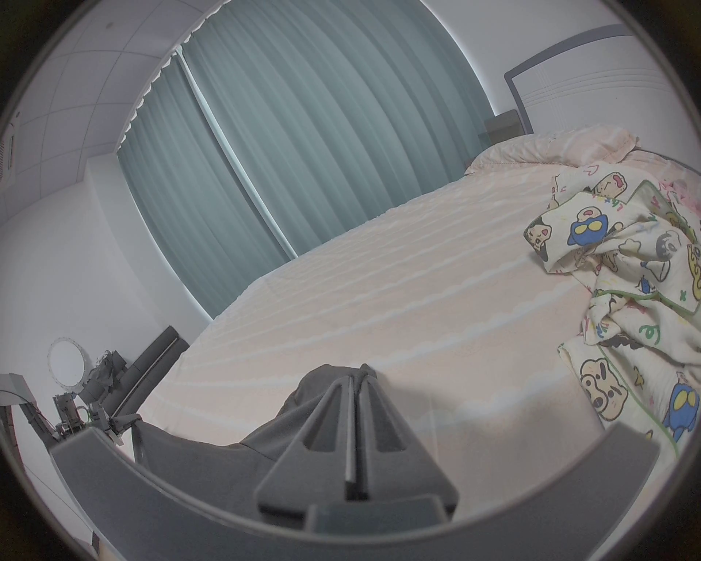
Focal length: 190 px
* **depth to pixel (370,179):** 116.9 centimeters
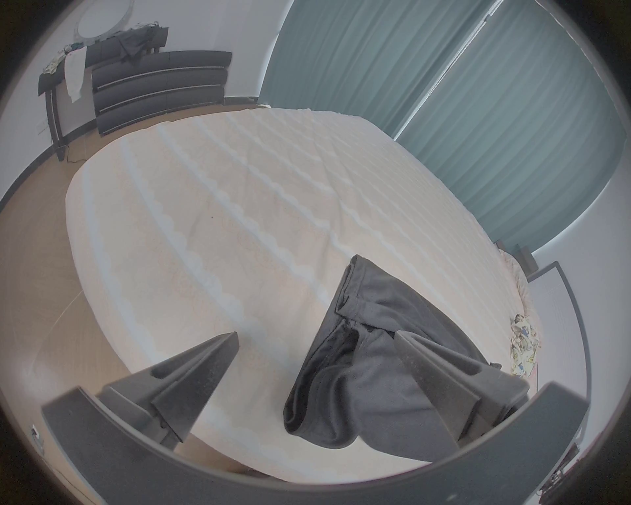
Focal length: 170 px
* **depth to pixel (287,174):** 27.4 centimeters
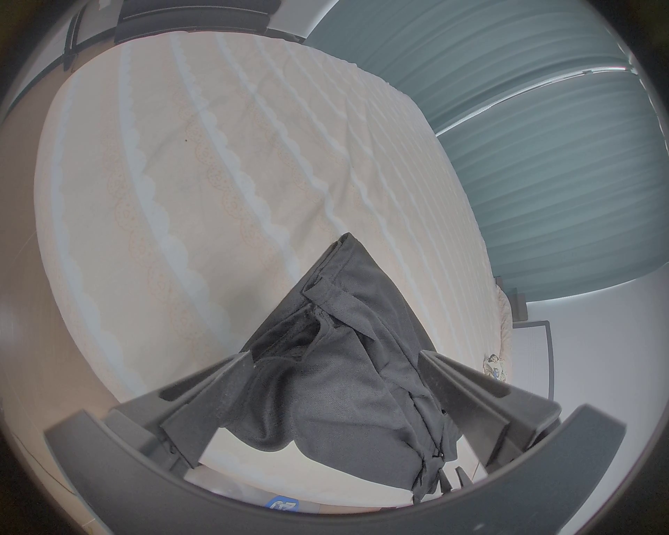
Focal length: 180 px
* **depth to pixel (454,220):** 55.5 centimeters
